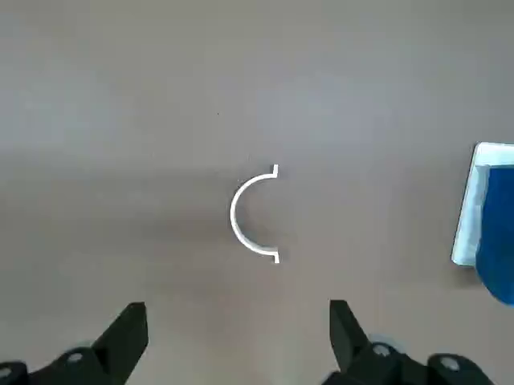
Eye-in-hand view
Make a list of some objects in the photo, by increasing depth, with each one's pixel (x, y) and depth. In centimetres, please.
blue cloth: [495, 255]; 54.0 cm
white plastic tray: [467, 241]; 61.1 cm
white curved plastic bracket: [262, 250]; 62.7 cm

